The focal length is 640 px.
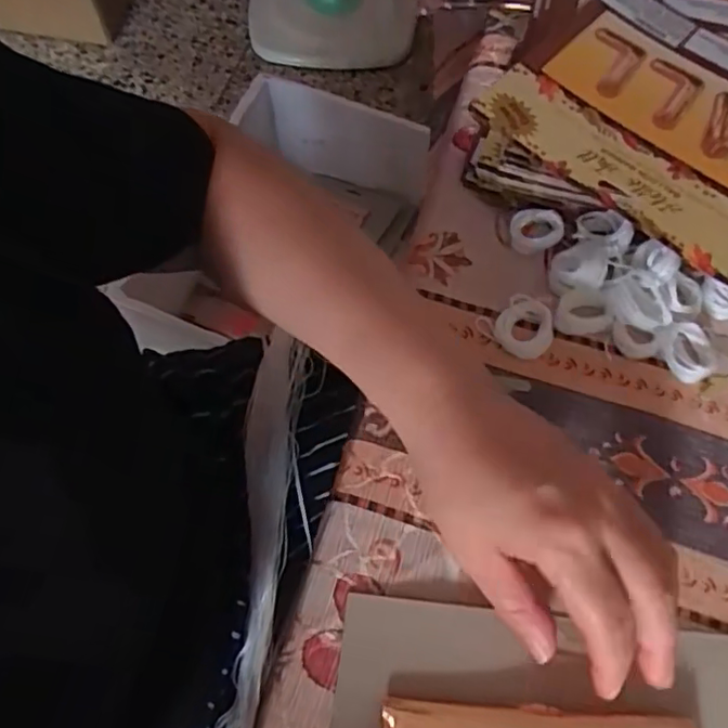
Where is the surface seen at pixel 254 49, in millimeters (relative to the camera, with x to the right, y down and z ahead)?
(-232, -668, 1368)

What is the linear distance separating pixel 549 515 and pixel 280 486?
0.958 feet

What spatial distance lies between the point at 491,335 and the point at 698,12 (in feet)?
0.83

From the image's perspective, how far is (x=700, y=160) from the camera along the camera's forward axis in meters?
0.35

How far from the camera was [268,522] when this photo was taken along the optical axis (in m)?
0.49

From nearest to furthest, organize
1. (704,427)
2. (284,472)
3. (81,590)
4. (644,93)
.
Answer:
(704,427)
(644,93)
(81,590)
(284,472)

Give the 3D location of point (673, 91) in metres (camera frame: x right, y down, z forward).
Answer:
(0.182, -0.160, 0.370)

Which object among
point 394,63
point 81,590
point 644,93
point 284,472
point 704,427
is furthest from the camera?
point 394,63

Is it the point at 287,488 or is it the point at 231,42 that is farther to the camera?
the point at 231,42

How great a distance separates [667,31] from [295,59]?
3.604 ft

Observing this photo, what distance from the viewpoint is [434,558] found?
0.30 metres

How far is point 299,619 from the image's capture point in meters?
0.29

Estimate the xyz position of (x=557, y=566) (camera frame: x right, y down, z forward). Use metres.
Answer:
(0.075, 0.079, 0.245)

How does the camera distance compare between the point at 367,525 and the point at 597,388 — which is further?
the point at 597,388

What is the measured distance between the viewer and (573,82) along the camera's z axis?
372mm

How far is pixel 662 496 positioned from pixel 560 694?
0.11m

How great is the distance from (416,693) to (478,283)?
0.700ft

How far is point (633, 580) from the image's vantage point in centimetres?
24.6

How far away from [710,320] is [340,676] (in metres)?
0.27

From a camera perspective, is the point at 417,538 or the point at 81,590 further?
the point at 81,590

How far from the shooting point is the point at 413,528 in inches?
12.16

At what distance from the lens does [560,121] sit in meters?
0.36

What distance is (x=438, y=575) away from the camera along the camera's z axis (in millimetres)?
299
